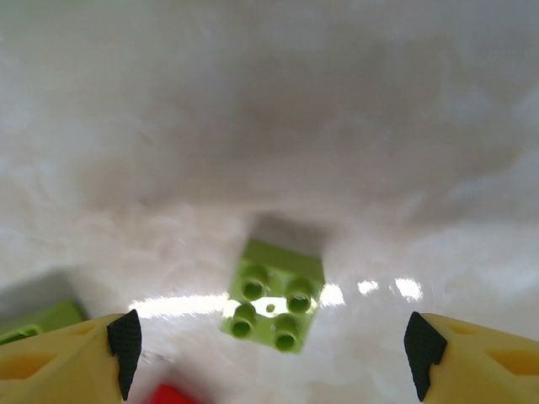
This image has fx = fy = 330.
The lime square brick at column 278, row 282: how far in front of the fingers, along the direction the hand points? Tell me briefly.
Roughly 24mm.
